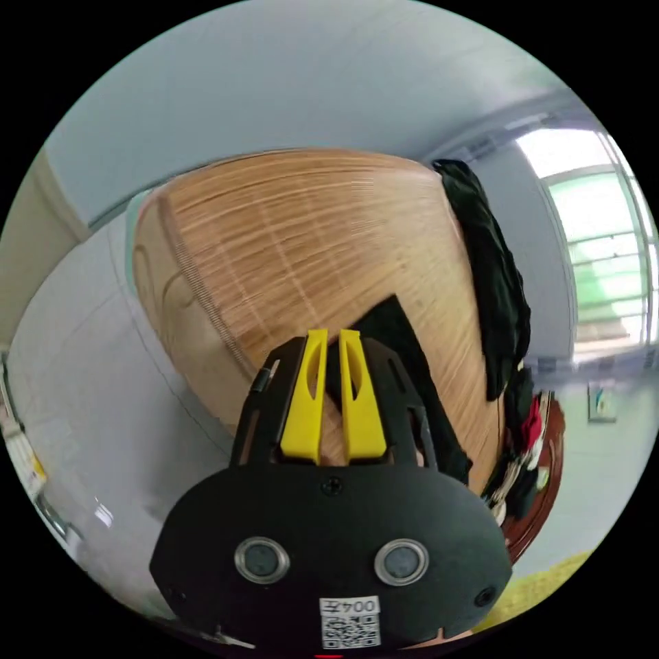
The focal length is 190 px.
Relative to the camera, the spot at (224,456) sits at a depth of 668 mm.
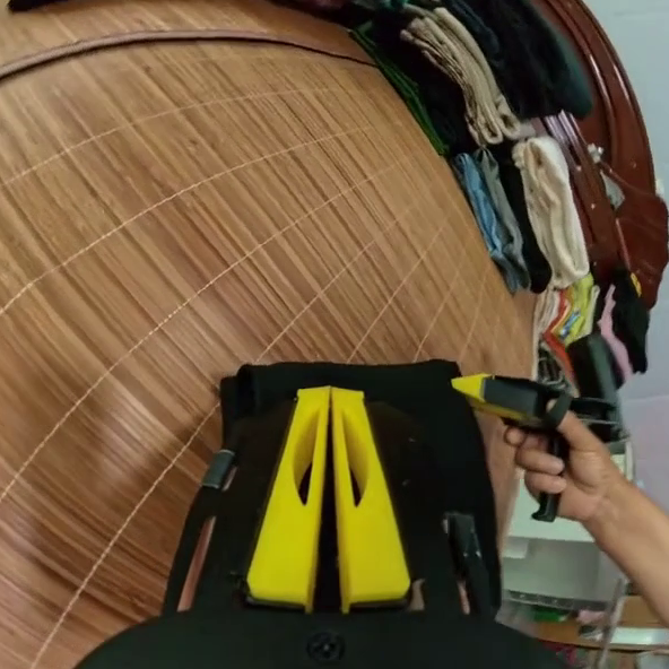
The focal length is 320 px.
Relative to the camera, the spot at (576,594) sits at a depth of 1091 mm.
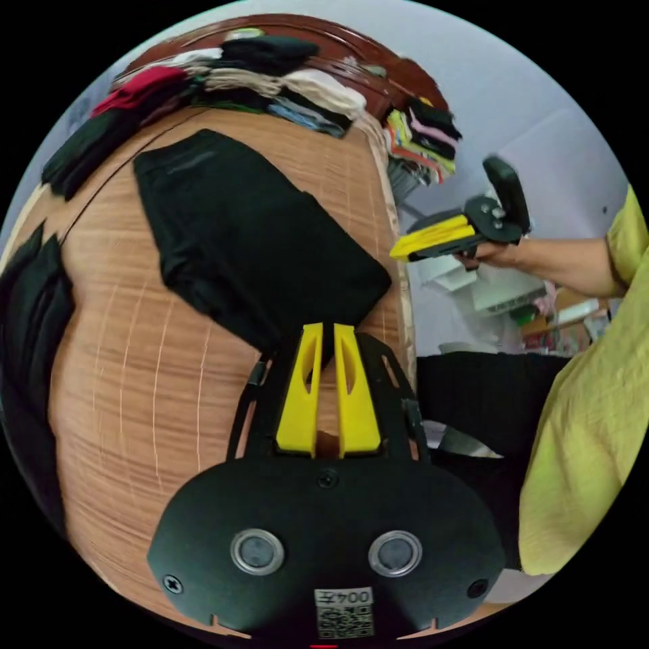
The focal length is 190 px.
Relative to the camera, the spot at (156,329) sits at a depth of 192 mm.
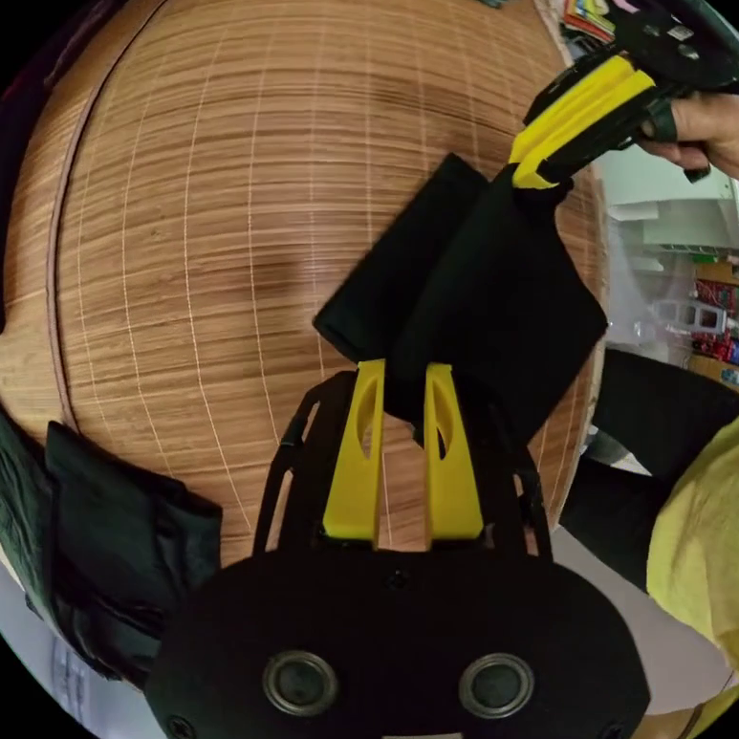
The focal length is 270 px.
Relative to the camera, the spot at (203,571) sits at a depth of 241 mm.
